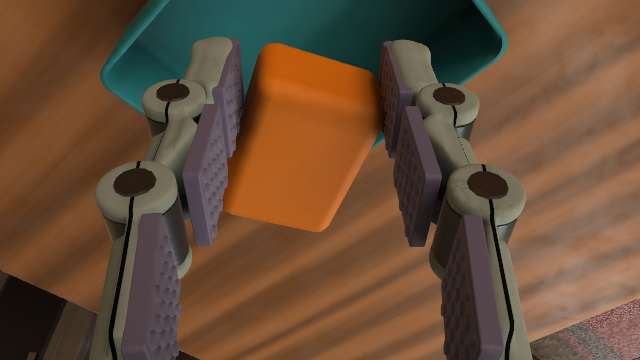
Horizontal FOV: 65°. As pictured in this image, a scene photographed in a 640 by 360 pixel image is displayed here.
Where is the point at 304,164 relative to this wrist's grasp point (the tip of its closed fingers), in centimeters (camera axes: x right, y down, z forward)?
(-0.2, 1.6, 0.9)

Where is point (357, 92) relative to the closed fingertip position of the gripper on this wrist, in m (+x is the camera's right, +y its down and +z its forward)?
(0.013, -0.004, 0.002)

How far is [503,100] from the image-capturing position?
0.324 metres

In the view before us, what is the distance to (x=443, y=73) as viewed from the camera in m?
0.266

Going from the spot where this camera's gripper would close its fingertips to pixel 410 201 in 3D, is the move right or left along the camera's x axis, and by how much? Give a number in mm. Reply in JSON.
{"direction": "right", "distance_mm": 22}

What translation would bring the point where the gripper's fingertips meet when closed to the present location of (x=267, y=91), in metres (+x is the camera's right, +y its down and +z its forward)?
(-0.011, -0.003, -0.007)

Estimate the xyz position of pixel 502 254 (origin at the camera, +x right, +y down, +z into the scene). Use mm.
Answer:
(34, 14, 93)

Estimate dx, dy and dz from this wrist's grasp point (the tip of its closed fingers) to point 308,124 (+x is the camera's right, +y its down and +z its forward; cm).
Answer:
(-0.1, 0.5, -0.1)

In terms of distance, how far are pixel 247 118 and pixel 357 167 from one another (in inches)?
1.41

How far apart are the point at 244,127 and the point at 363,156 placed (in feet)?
0.116

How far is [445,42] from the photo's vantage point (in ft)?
0.923

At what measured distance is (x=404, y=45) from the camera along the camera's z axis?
140mm

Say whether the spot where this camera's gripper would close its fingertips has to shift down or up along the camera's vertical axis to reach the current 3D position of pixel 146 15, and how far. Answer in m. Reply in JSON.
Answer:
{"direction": "up", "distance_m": 0.054}

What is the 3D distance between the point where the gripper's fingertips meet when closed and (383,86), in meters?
0.022

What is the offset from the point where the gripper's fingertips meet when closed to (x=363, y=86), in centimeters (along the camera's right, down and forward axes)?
(1.5, -0.6, 0.6)

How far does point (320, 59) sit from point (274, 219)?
0.053 metres

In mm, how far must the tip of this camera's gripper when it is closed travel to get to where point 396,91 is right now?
25

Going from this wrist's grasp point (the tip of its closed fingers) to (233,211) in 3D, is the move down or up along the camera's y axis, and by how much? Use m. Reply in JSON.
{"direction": "down", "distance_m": 0.030}

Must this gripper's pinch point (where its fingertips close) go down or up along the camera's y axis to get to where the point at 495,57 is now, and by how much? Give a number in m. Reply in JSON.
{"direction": "up", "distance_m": 0.039}

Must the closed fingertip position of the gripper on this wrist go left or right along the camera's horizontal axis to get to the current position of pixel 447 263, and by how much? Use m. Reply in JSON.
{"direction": "right", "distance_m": 0.028}
